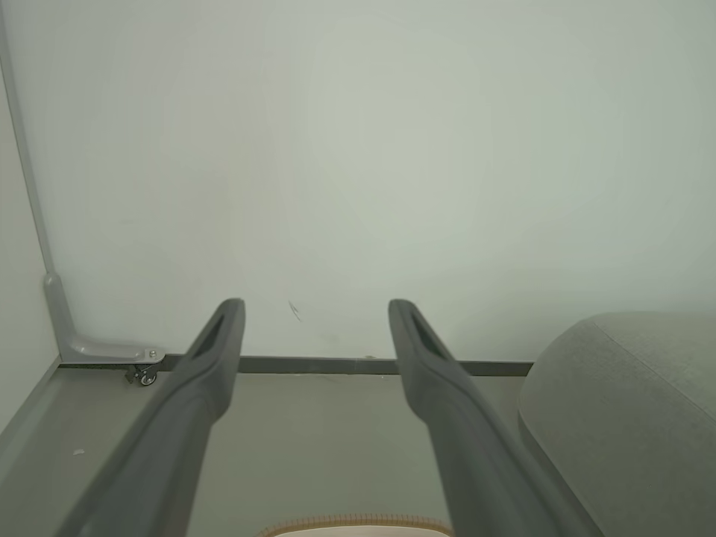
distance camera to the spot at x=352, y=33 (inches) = 23
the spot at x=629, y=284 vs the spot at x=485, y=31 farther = spot at x=629, y=284
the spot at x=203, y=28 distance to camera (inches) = 22
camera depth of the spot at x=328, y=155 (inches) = 26
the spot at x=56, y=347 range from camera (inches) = 25
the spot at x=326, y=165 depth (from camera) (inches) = 26
